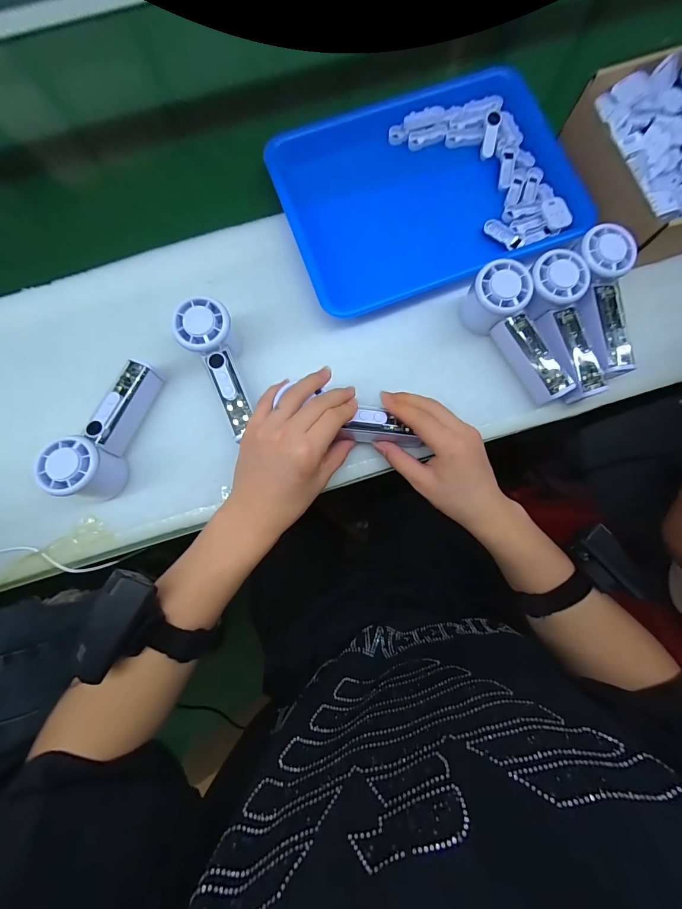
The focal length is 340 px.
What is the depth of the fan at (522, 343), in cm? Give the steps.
Opposite edges: (486, 264), (544, 405)
Actual span ≈ 16.5 cm
Span in the image = √((544 − 486)² + (405 − 264)²) = 152 px
Depth = focal length × actual span ÷ span in the image = 340 × 16.5 ÷ 152 = 36.9 cm
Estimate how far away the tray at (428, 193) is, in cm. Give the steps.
Opposite edges: (294, 235), (559, 142)
Actual span ≈ 34.2 cm
Span in the image = √((559 − 294)² + (235 − 142)²) = 281 px
Depth = focal length × actual span ÷ span in the image = 340 × 34.2 ÷ 281 = 41.4 cm
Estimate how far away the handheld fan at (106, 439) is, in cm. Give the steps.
Opposite edges: (161, 377), (49, 494)
Actual span ≈ 16.8 cm
Span in the image = √((161 − 49)² + (494 − 377)²) = 162 px
Depth = focal length × actual span ÷ span in the image = 340 × 16.8 ÷ 162 = 35.3 cm
